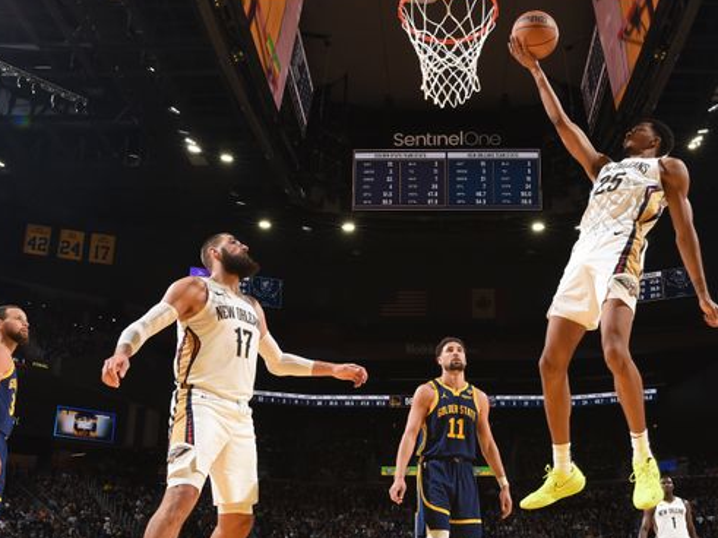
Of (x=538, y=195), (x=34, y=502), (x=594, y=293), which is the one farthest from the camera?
(x=34, y=502)

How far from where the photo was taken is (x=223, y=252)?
17.2ft

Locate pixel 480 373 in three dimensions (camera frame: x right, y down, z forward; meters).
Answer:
(4.01, 3.46, 28.76)

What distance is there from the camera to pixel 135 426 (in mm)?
27868

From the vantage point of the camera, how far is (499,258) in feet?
87.1

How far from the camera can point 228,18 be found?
12232mm

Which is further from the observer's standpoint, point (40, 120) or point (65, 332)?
point (65, 332)

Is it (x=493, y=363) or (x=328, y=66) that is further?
(x=493, y=363)

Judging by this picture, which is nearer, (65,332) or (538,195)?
(538,195)

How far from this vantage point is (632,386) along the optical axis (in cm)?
449

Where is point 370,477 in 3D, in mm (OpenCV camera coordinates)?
(409, 7027, 29670)

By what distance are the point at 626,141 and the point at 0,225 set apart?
23.2 meters

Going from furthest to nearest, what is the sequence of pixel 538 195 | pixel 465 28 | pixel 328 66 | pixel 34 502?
pixel 34 502, pixel 328 66, pixel 538 195, pixel 465 28

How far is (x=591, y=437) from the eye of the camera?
2920 cm

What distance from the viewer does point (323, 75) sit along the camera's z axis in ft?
63.8

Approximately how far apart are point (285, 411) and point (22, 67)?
1702cm

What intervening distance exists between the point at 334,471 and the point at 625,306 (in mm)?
26075

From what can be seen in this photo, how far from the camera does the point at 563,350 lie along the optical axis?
440 cm

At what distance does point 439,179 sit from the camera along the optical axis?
16.0 m

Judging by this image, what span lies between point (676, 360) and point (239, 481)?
25.1 meters

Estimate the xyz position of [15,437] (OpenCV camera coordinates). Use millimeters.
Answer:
(-9981, 4946, 26808)

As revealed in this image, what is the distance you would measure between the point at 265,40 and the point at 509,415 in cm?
2106

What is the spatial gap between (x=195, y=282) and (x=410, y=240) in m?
20.7
